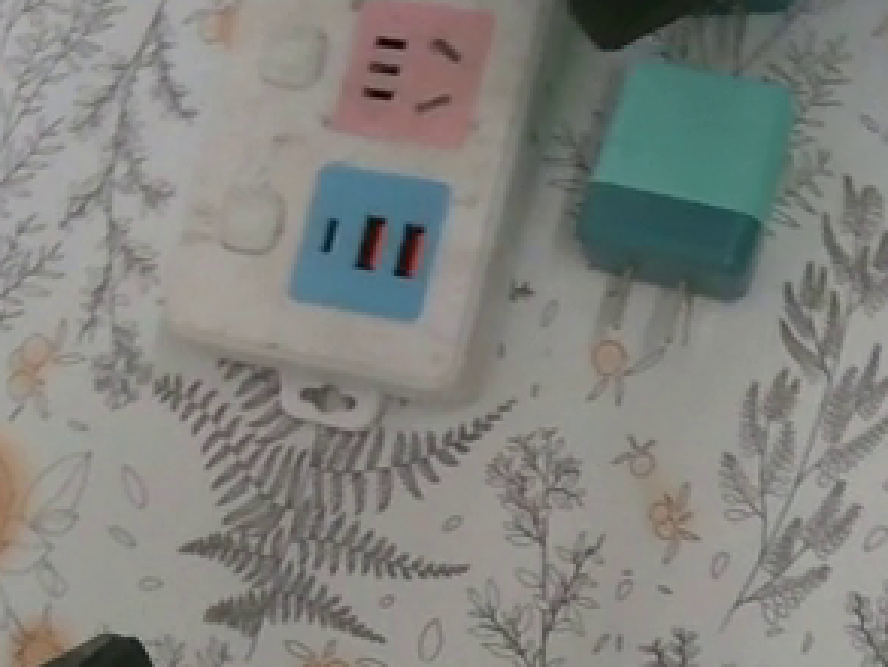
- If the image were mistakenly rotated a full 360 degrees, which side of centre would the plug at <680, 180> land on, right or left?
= right
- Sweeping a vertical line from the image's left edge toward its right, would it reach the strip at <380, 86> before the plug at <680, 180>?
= yes
